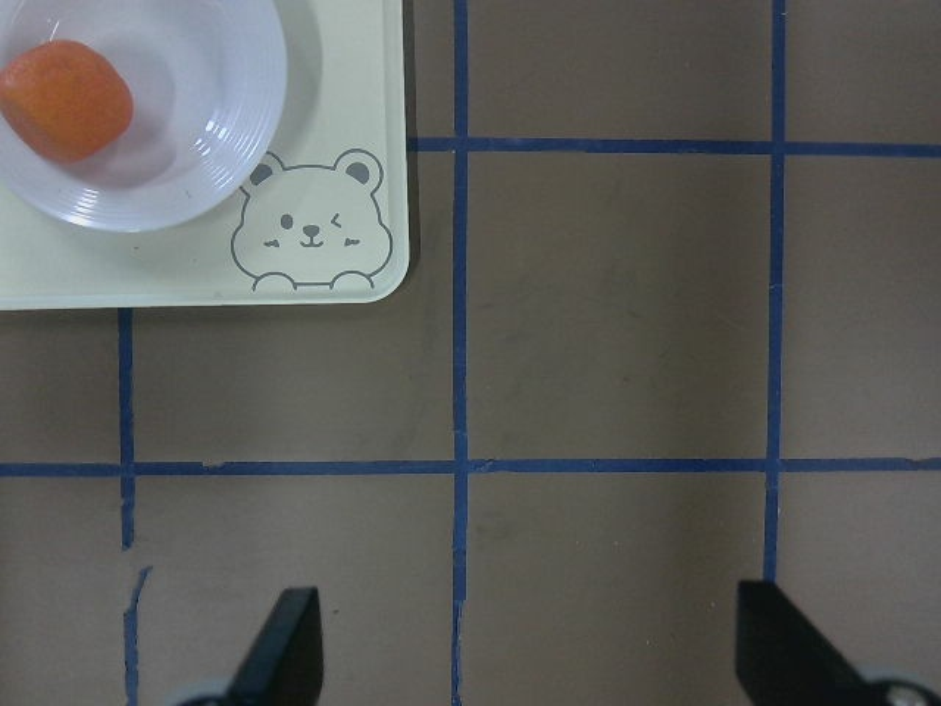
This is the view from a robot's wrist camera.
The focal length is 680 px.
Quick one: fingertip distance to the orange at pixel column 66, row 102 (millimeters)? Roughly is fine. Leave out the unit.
439
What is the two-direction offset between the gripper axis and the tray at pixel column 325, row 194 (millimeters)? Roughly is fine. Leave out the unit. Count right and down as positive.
-121, -135
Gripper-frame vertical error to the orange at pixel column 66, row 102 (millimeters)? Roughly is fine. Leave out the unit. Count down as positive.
-185
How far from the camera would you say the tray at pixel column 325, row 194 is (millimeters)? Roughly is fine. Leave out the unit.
500
